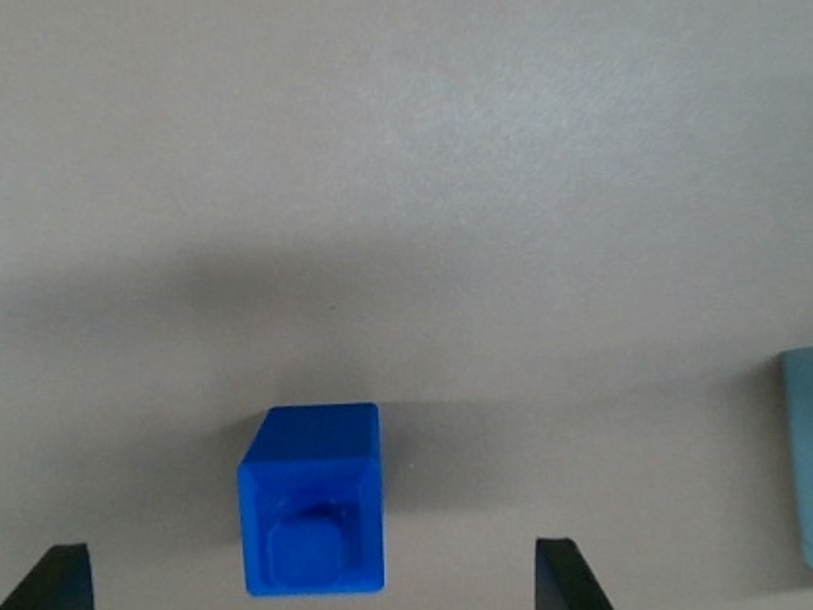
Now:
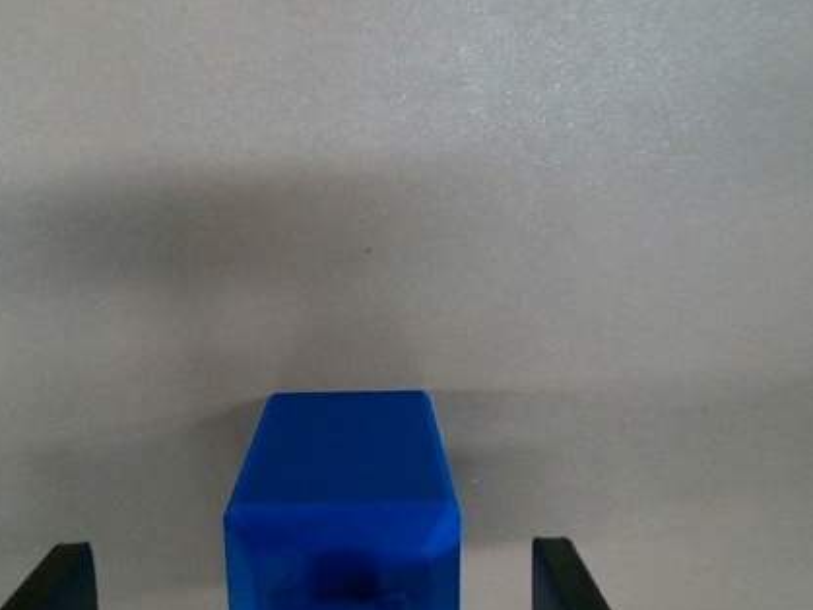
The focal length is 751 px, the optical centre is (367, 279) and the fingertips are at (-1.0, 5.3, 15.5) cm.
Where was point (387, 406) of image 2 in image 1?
[346, 412]
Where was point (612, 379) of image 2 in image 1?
[503, 393]
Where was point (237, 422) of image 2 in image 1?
[245, 429]
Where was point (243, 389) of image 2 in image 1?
[248, 406]
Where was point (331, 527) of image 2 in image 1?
[302, 474]
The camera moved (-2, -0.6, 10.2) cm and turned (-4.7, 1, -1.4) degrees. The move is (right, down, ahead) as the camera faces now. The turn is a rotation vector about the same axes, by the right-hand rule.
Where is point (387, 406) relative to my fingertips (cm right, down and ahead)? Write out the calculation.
Same point in image 1: (346, 412)
Lens distortion: small
Corrected for the turn = (346, 412) rotated by (4.7, -1, 1.4) degrees = (331, 349)
Parallax in y = 349 - 406 = -57 px
Pixels from centre = 349 - 279 = 70 px
Depth = (focal length * move down - pixels from centre * move ahead) / parallax = (751 * (-0.6) - 70 * 10.2) / (-57) = (-450.6 - 714) / (-57) = -1164.6 / (-57) = 20.4 cm
Right of the camera = (x - centre x) * depth / focal length = (387 - 367) * 20.4 / 751 = 0.5 cm
Down from the camera = (y - centre y) * depth / focal length = (406 - 279) * 20.4 / 751 = 3.4 cm
From the fingertips = (right, down, depth) - fingertips = (0.5, 3.4, 20.4) - (-1.0, 5.3, 15.5) = (1.5, -1.9, 4.9) cm
Is that point where the fingertips would close? no
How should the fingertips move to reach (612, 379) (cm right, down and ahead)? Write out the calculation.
Same point in image 1: (503, 393)
Lens distortion: small
Corrected for the turn = (503, 393) rotated by (4.7, -1, 1.4) degrees = (486, 333)
Parallax in x = 486 - 612 = -126 px
Pixels from centre = 486 - 367 = 119 px
Depth = (focal length * move right - pixels from centre * move ahead) / parallax = (751 * (-2) - 119 * 10.2) / (-126) = (-1502 - 1213.8) / (-126) = -2715.8 / (-126) = 21.6 cm
Right of the camera = (x - centre x) * depth / focal length = (612 - 367) * 21.6 / 751 = 7.0 cm
Down from the camera = (y - centre y) * depth / focal length = (379 - 279) * 21.6 / 751 = 2.9 cm
From the fingertips = (right, down, depth) - fingertips = (7.0, 2.9, 21.6) - (-1.0, 5.3, 15.5) = (8.0, -2.4, 6.1) cm
Is that point where the fingertips would close? no
